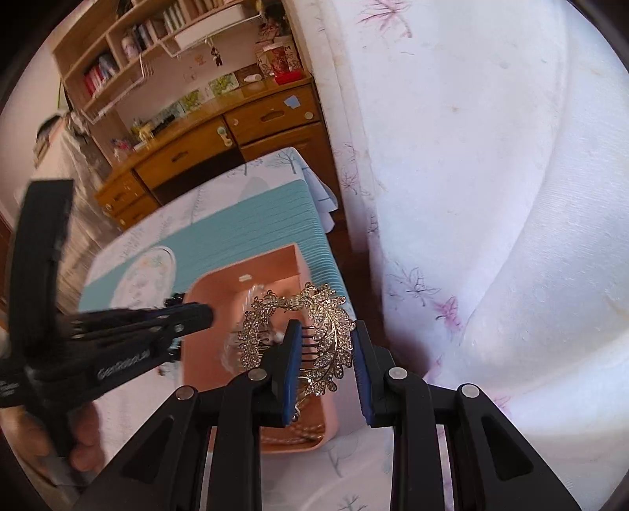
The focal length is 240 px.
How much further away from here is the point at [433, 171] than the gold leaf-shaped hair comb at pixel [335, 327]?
approximately 6.6 cm

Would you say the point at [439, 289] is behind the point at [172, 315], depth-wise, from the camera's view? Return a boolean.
true

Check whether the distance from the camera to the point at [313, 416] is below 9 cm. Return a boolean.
false

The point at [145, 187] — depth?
approximately 84.8 cm

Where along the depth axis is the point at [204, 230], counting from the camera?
approximately 36.8 cm

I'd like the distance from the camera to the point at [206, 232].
approximately 36.2 cm

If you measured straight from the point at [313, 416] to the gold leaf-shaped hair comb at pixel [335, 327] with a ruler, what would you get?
approximately 11.1 cm

